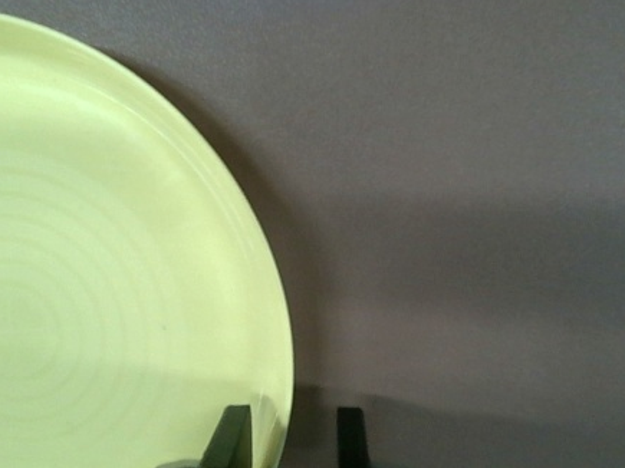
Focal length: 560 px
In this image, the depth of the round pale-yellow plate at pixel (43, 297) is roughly 16.6 cm.
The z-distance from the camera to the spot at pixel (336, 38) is 15.2 cm.
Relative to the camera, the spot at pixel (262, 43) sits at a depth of 15.4 cm.
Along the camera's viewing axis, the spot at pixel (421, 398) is 16.4 cm out.
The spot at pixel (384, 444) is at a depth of 16.8 cm.
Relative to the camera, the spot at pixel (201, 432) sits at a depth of 16.6 cm.
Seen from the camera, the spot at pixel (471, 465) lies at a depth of 16.6 cm.
